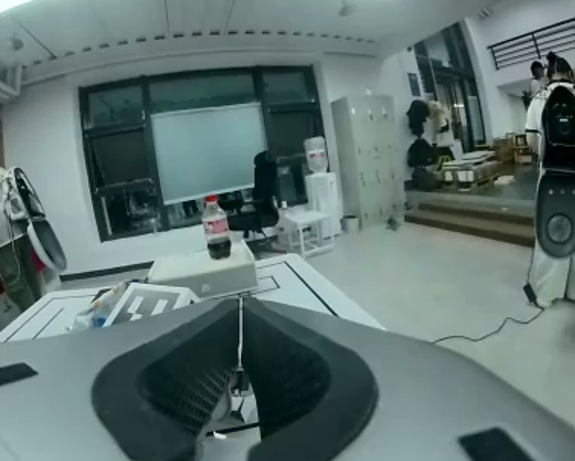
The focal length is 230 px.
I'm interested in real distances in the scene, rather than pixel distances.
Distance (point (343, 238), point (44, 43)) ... 433.6 cm
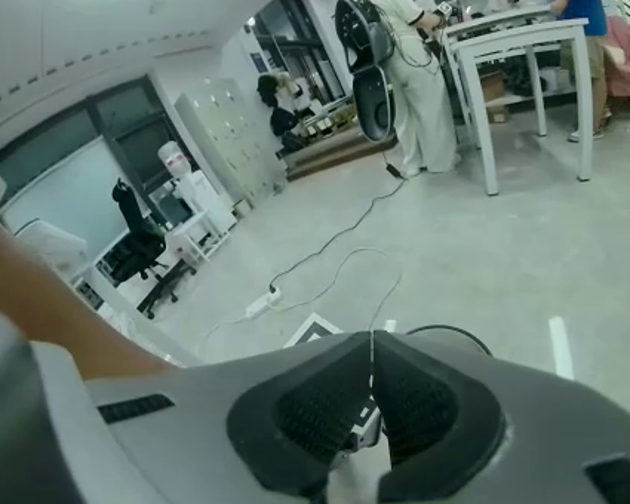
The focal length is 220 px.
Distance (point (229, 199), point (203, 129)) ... 105.0 cm
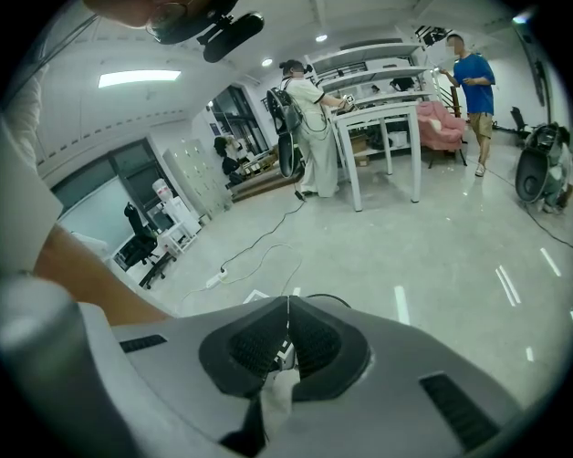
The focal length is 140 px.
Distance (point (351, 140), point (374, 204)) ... 158.6 cm
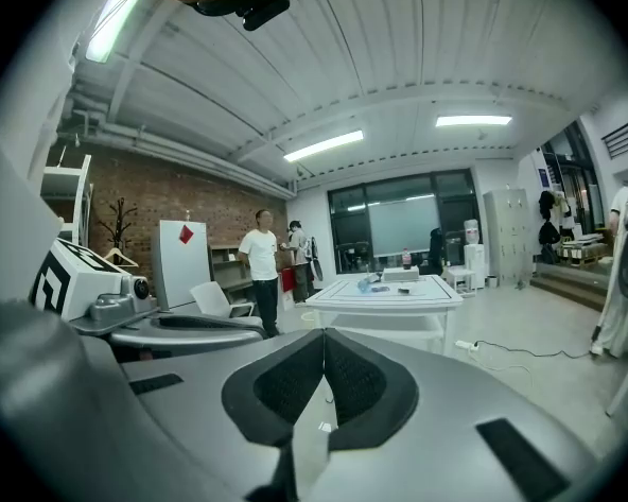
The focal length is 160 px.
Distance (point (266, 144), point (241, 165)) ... 105.7 cm
